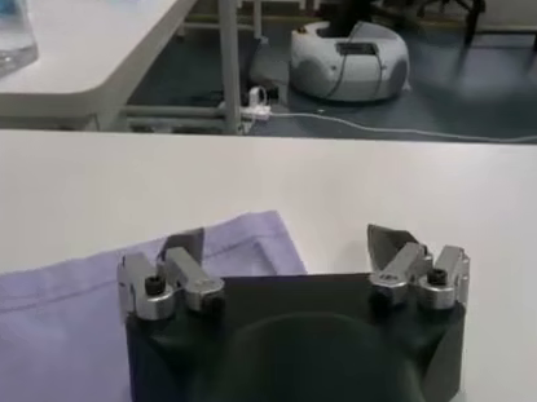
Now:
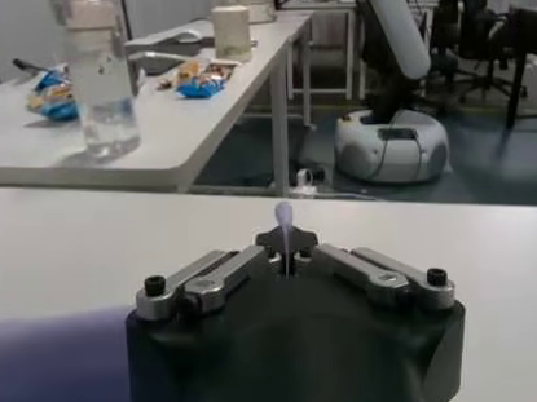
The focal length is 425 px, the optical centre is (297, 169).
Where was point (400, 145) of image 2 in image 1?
[360, 61]
